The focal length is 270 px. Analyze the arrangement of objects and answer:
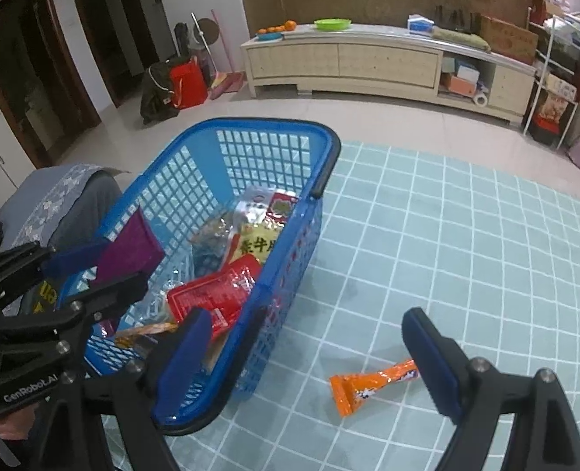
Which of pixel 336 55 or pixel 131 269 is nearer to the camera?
pixel 131 269

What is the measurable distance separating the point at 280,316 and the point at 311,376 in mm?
65

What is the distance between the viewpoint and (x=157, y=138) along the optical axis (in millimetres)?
1480

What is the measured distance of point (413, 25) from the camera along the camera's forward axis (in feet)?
3.142

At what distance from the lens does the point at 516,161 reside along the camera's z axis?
3.008 feet

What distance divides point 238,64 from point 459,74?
150.3 centimetres

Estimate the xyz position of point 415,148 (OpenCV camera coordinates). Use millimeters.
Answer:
(544, -385, 1039)

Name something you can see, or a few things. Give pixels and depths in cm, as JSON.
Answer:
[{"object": "purple packet", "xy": [130, 246], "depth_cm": 14.5}, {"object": "red packet", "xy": [218, 294], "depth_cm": 20.9}, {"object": "orange snack packet", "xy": [371, 386], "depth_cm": 17.8}]

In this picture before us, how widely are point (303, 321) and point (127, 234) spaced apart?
0.575ft

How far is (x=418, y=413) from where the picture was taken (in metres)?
0.176

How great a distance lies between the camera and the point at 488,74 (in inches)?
37.28

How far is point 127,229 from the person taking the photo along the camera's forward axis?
153 mm

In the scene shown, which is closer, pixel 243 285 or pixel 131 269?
pixel 131 269

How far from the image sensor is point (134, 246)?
14.3 centimetres

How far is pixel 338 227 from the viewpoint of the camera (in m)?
0.310

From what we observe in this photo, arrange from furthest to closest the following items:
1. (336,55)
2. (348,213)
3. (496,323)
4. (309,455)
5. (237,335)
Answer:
(336,55) > (348,213) > (496,323) > (309,455) > (237,335)

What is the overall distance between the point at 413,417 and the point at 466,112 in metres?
1.609

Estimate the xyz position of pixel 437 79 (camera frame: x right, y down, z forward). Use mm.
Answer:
(768, -837, 1090)
